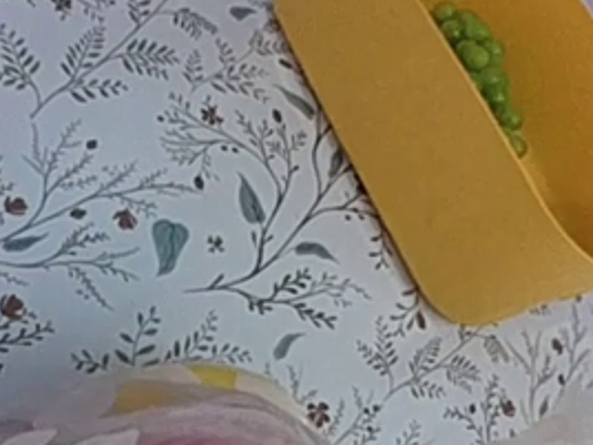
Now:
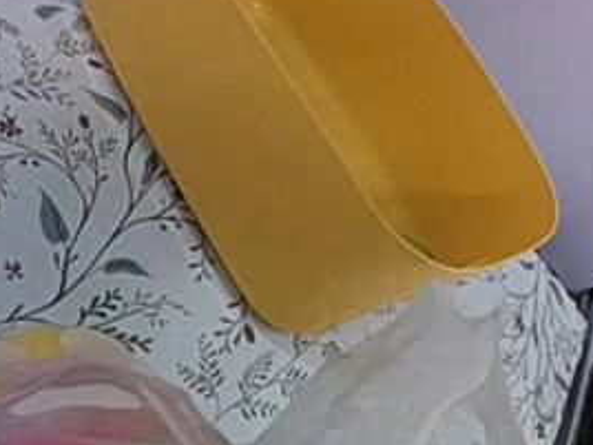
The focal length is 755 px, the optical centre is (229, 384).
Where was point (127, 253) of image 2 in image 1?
[315, 238]
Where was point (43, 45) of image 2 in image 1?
[238, 43]
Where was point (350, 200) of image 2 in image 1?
[525, 201]
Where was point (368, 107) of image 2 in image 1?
[531, 120]
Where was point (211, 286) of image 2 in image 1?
[388, 274]
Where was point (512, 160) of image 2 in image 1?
out of view
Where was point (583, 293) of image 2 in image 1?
out of view
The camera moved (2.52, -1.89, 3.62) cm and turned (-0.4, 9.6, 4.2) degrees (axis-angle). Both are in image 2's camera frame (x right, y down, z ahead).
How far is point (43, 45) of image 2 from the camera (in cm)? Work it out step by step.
Same point in image 1: (238, 43)
Lens distortion: too large to triangulate
Depth: about 40.6 cm
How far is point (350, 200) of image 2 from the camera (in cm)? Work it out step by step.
Same point in image 1: (525, 201)
Lens distortion: too large to triangulate
Depth: about 32.5 cm
